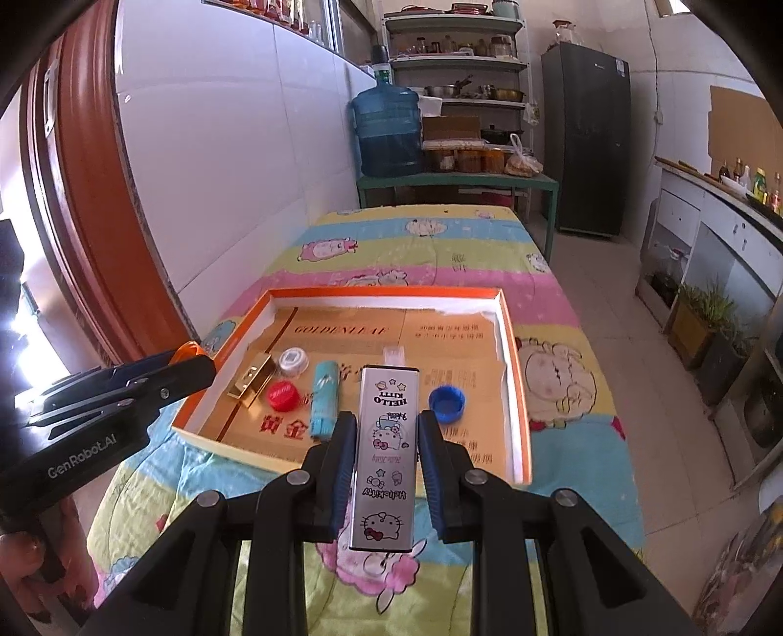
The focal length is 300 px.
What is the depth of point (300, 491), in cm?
6.9
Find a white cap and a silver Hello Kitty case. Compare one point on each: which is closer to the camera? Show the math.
White cap: at (293, 362), depth: about 29.0 cm
Silver Hello Kitty case: at (384, 455), depth: about 11.2 cm
Compare the depths: 11.2 < 29.0
Closer: silver Hello Kitty case
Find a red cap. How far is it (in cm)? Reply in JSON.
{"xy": [283, 394], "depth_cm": 26.2}
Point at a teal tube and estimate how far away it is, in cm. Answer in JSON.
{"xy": [323, 397], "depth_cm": 25.4}
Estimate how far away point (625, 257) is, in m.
1.530
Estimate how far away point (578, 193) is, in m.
1.608
